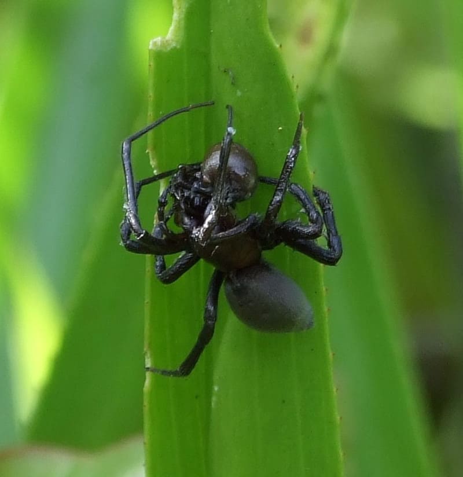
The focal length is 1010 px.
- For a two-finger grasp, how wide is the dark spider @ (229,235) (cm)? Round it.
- Roughly 2 cm.
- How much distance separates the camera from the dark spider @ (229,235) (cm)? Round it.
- Roughly 9 cm.
